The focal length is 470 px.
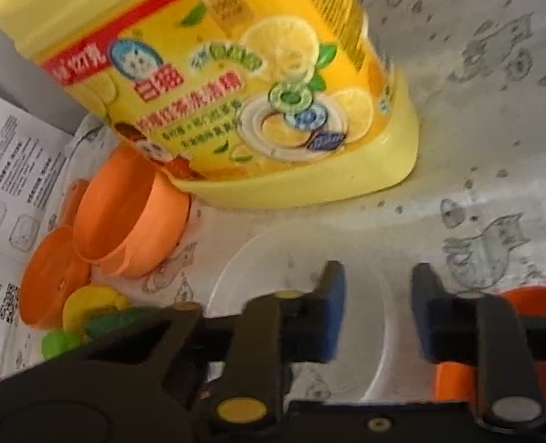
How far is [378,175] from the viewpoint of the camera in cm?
21.9

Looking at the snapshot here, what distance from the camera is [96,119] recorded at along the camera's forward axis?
463mm

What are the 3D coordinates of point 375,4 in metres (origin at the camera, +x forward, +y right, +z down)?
(0.254, 0.058, -0.131)

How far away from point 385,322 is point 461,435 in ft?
0.48

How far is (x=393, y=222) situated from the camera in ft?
0.72

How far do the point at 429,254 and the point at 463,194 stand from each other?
1.28 inches

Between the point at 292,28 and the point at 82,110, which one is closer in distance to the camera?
the point at 292,28

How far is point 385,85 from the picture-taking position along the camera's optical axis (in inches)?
7.70

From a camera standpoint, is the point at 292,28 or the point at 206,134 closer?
the point at 292,28

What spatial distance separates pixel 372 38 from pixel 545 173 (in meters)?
0.10

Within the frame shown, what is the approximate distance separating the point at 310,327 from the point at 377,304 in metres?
0.11

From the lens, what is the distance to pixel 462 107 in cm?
22.3

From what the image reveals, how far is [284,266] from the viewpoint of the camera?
9.41 inches

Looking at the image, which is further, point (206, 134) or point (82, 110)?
point (82, 110)

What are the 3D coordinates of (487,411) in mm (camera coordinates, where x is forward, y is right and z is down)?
(55, 27, 27)

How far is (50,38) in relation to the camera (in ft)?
0.57

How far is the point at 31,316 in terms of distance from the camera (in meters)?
0.36
